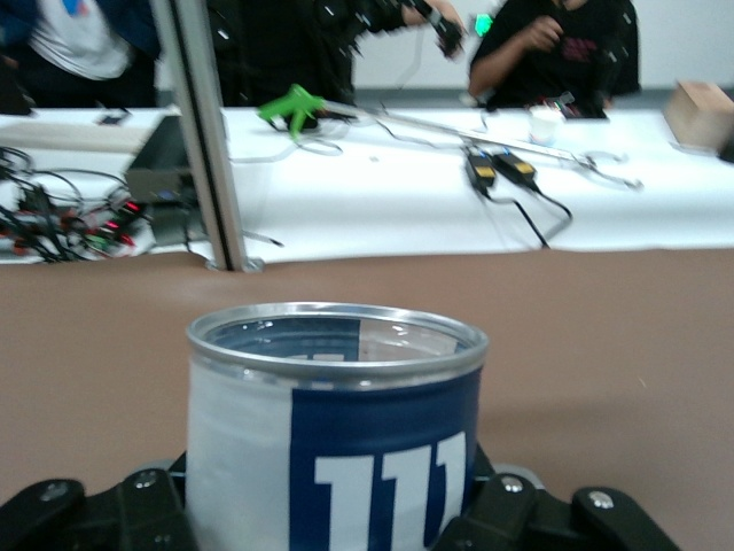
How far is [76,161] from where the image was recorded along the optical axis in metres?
0.953

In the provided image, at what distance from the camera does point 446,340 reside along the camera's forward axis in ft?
0.517

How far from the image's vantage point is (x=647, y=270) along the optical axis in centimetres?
67.7

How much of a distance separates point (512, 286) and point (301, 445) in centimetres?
58.8

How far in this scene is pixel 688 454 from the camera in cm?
44.5

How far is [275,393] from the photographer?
0.097 metres

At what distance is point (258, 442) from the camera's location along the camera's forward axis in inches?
3.89

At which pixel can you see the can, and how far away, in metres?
(335, 437), 0.097 metres

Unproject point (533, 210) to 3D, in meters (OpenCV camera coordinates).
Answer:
(0.304, -0.130, 0.827)

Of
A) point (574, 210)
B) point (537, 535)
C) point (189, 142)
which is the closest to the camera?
point (537, 535)

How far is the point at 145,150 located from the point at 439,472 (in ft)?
2.475

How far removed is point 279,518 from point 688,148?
1315mm

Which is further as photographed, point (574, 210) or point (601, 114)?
point (601, 114)

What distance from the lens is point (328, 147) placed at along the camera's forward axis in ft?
3.361

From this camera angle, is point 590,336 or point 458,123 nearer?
point 590,336

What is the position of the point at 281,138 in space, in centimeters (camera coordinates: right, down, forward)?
(-21.2, -33.9, 106.0)

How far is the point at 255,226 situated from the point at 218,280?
0.582 ft

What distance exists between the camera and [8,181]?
2.816 feet
